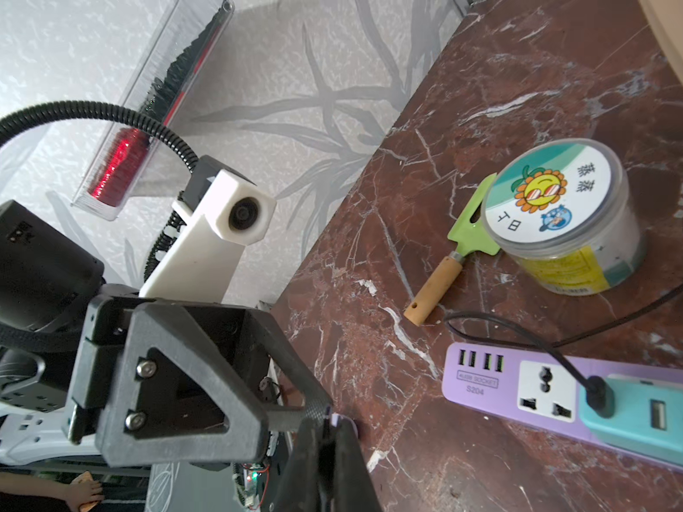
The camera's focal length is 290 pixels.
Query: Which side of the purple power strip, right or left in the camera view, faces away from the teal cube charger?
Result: Left
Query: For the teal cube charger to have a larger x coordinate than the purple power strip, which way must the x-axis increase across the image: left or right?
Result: Right
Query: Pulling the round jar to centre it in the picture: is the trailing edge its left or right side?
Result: Right
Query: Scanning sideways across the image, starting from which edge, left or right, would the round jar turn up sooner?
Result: Right
